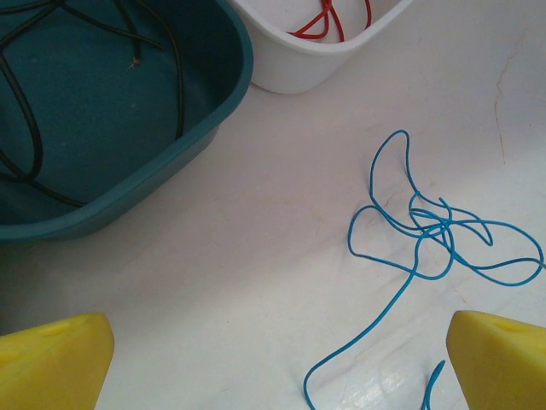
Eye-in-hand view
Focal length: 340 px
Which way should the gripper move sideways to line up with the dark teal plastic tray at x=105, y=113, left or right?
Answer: left
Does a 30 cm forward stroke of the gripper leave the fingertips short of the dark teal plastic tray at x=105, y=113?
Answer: no
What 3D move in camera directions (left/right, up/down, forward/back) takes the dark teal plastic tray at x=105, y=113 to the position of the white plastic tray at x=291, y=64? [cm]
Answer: right by 11.5 / up by 2.8 / back by 0.3
